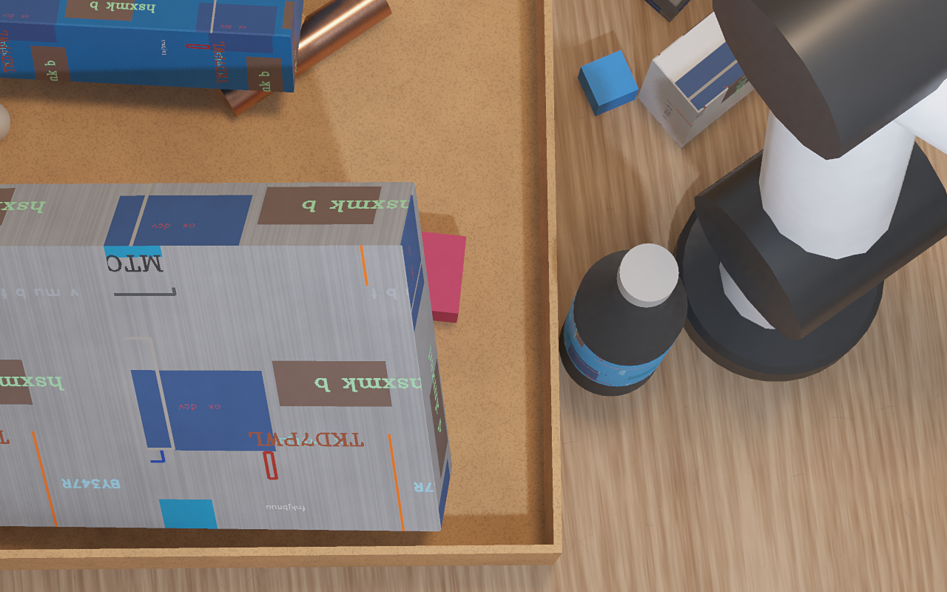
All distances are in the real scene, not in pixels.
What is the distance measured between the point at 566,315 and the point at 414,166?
12.5cm

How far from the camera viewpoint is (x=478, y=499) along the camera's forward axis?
67.56 inches

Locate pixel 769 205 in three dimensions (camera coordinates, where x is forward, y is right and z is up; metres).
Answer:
(1.501, 0.149, 0.046)

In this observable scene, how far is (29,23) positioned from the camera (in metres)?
1.658

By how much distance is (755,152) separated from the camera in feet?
5.780

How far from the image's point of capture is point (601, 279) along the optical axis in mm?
1577

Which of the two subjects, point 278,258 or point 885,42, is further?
point 278,258

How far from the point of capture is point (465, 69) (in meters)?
1.761

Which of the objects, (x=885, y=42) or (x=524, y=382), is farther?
(x=524, y=382)

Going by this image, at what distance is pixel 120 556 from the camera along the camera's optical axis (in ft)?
5.348

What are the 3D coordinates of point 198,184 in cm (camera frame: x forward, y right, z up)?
(155.4, -14.3, 5.8)

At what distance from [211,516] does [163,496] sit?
0.029 metres

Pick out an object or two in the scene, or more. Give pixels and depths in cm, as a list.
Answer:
- block (607, 83): 173.9 cm

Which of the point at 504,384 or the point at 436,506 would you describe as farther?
the point at 504,384

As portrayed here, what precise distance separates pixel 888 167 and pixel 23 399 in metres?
0.492

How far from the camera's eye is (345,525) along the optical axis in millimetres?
1629

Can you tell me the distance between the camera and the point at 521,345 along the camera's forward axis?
1.733 meters

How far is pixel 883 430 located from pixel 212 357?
416 millimetres
